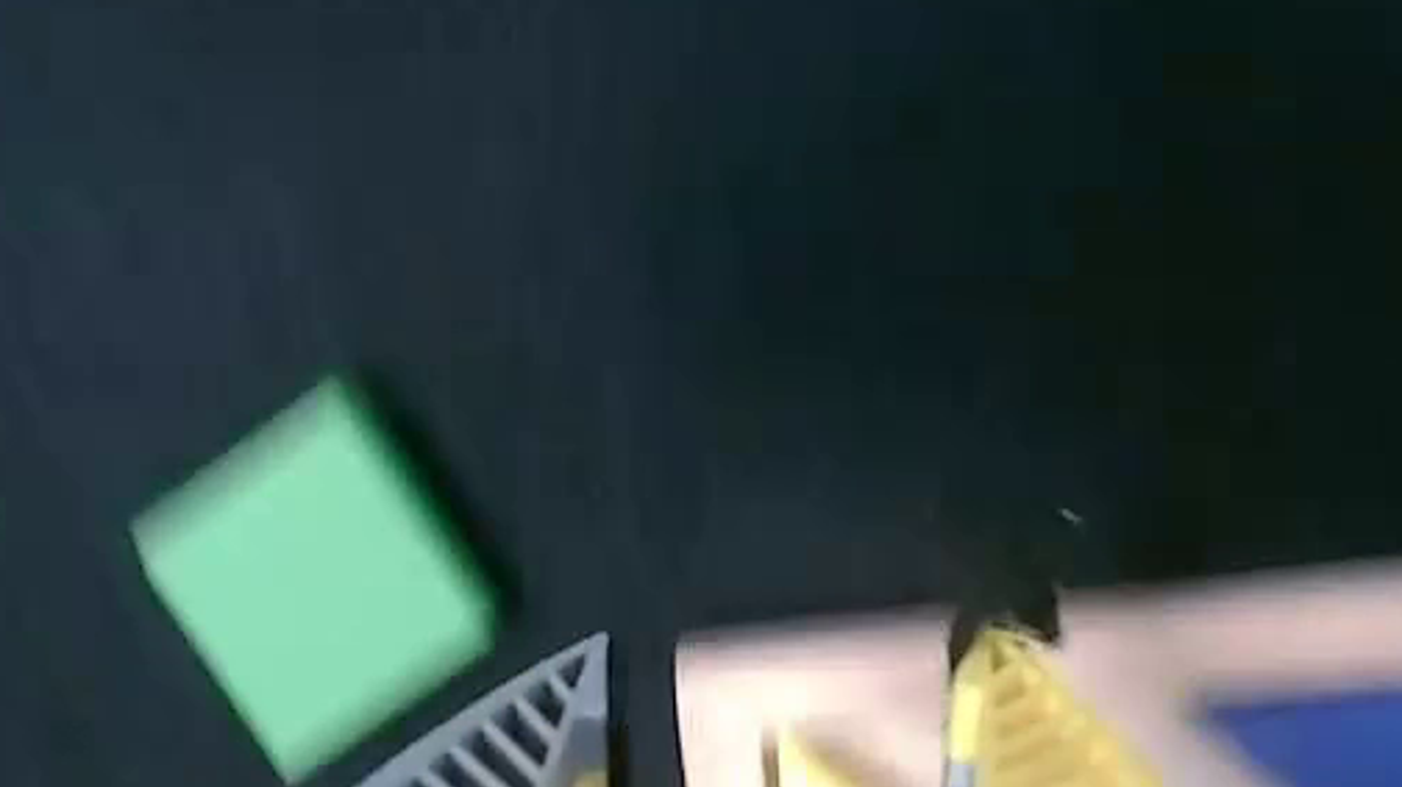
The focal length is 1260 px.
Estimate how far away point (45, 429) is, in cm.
17.1
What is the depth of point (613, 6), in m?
0.15
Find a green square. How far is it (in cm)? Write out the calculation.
Position in the image: (315, 571)
Opposite edges: (204, 658), (426, 500)
Size in the image = sqrt((426 - 204)^2 + (658 - 500)^2) = 272 px
Real size: about 3.6 cm
Depth = focal length * real size / size in the image = 1260 * 3.6 / 272 = 16.7 cm
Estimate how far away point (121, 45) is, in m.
0.17
